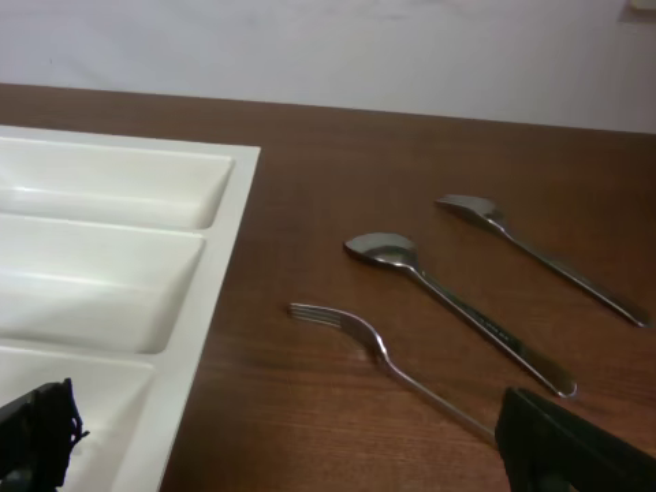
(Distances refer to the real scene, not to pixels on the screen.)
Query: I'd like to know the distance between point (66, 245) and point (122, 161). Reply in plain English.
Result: Best guess: 0.10 metres.
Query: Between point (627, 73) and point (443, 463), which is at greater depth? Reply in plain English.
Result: The more distant is point (627, 73).
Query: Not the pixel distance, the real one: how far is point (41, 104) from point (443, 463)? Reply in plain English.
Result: I get 0.59 metres.
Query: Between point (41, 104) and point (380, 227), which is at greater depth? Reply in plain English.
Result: I'd go with point (41, 104).
